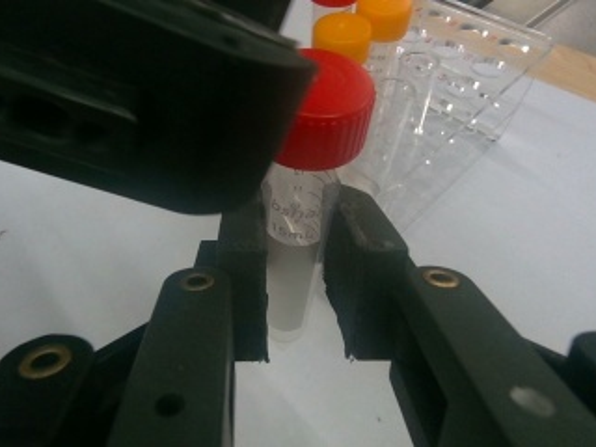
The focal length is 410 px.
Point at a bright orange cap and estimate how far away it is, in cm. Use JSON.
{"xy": [341, 28], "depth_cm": 14.0}
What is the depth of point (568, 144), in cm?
27.0
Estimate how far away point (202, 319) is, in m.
0.06
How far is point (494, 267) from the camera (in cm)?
21.8
